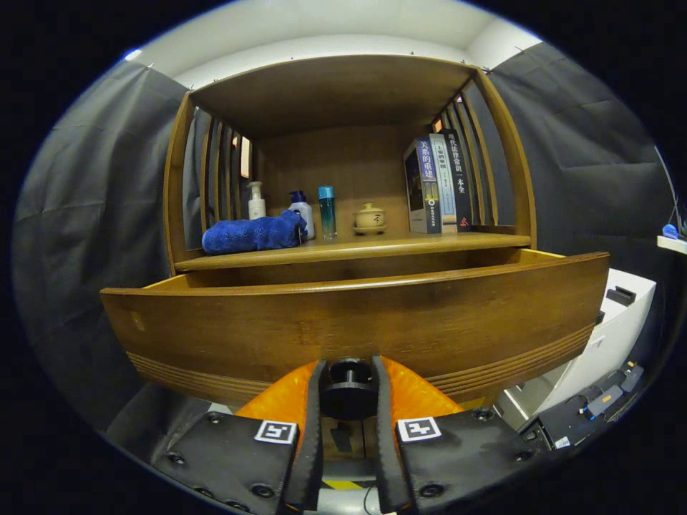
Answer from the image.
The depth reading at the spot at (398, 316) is 144mm.
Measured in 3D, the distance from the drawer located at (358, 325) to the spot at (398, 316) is 27mm.
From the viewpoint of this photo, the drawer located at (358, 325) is 145mm away.
